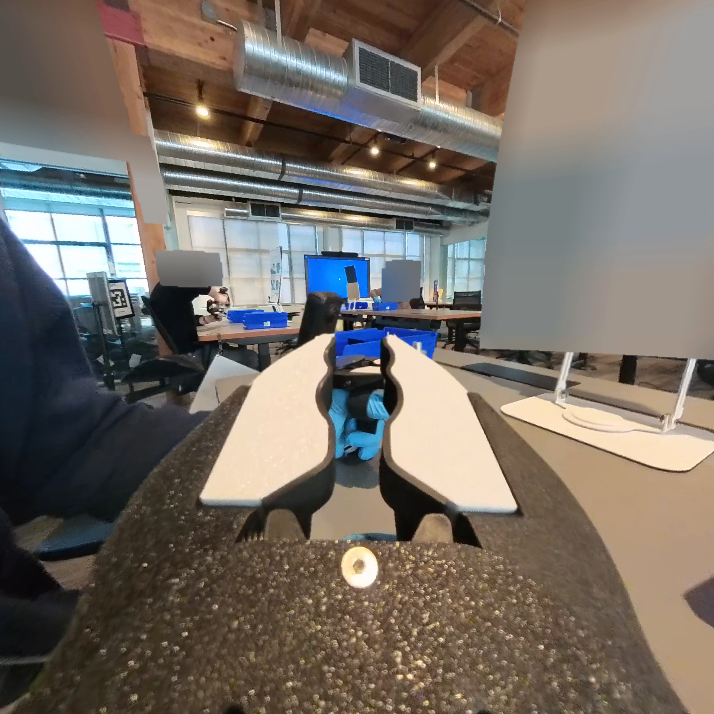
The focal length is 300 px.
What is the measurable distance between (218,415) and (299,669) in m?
0.06

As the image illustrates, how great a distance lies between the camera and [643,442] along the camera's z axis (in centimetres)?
38.7

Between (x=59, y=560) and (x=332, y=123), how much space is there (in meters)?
4.86

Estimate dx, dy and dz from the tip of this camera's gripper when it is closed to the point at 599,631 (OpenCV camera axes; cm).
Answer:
(3.7, 5.1, -9.7)

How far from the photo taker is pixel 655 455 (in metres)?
0.35

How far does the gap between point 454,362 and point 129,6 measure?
3.54 meters

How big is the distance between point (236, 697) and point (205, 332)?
6.978 ft

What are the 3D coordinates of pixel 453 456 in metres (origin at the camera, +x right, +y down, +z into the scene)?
(0.024, 0.025, 0.074)

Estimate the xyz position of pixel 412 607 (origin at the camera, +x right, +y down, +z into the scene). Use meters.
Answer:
(0.009, 0.038, 0.046)

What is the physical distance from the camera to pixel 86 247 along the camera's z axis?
4541mm

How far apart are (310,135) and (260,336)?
3812mm

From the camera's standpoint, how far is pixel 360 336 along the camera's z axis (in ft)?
2.87

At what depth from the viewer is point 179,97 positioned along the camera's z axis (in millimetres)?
3468

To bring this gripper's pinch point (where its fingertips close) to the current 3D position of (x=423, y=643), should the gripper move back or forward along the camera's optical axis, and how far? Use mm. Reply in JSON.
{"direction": "back", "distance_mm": 102}

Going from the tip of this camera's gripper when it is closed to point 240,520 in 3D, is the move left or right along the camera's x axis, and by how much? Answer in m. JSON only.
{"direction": "left", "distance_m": 0.024}

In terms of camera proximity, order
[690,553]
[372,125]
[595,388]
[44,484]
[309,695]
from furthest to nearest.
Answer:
[372,125] > [595,388] > [44,484] > [690,553] > [309,695]

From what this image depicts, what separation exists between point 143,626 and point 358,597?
0.101ft

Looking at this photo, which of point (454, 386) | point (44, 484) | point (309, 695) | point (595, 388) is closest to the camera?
point (309, 695)

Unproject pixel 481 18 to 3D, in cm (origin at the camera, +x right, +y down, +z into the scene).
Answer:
(97.0, -264.9, 234.4)

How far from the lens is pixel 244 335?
1.84m

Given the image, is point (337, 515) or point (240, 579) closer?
point (240, 579)

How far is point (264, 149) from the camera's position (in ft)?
15.04

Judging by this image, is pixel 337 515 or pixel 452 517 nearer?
pixel 452 517

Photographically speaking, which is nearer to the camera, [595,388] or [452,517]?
[452,517]

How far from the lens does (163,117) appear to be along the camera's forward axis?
3.77 metres

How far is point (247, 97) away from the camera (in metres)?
3.48

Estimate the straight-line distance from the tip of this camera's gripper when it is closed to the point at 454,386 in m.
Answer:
0.06
